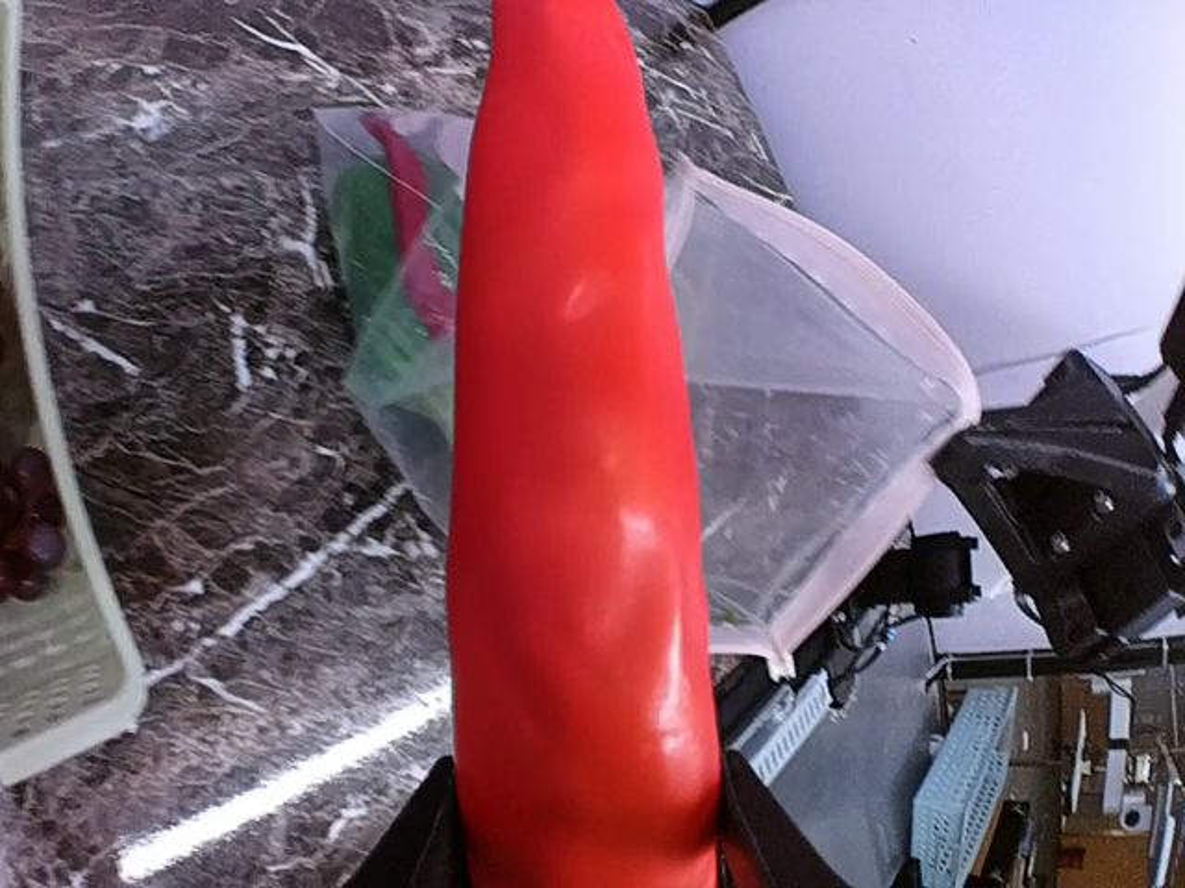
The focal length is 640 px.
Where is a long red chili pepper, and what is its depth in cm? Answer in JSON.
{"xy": [574, 463], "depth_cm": 6.6}
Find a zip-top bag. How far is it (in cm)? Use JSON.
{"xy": [797, 426], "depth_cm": 18.2}
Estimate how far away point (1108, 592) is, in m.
0.158
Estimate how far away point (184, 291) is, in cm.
26.1
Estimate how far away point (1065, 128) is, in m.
0.524
